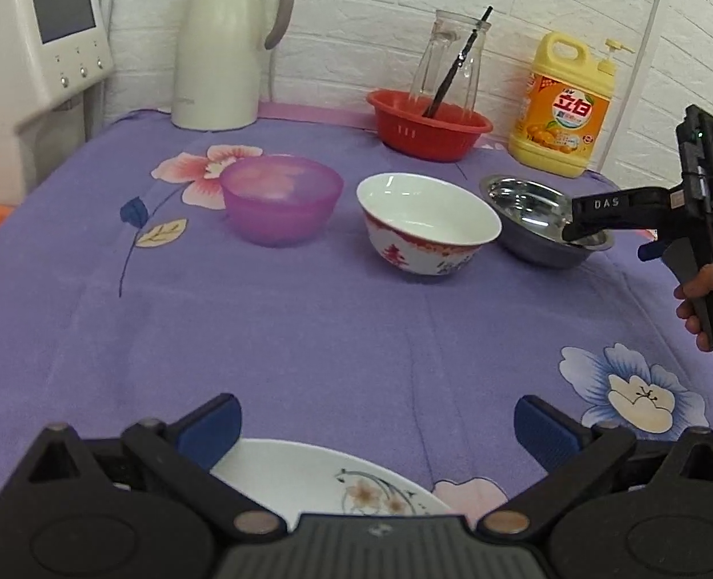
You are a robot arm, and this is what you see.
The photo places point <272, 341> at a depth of 9.8 in.
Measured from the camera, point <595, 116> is 22.6 in away.
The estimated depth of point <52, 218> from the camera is 12.2 in.
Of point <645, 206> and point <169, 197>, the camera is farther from point <169, 197>.
